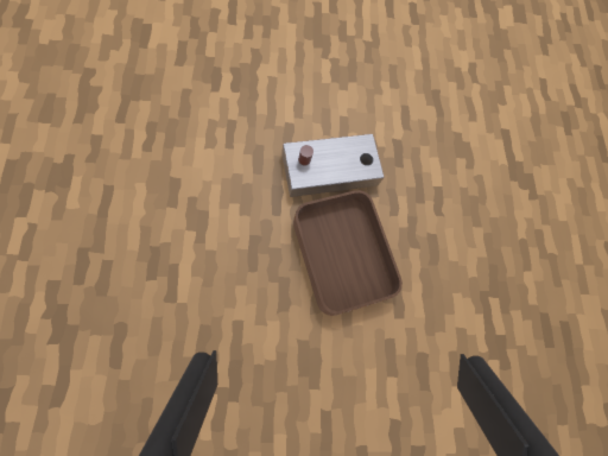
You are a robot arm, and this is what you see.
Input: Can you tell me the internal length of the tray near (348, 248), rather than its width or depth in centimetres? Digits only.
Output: 8.2
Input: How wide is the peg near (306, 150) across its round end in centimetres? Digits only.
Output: 1.0
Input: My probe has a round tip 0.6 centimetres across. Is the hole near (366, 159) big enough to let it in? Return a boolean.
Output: True
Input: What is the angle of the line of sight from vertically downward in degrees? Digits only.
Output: 18
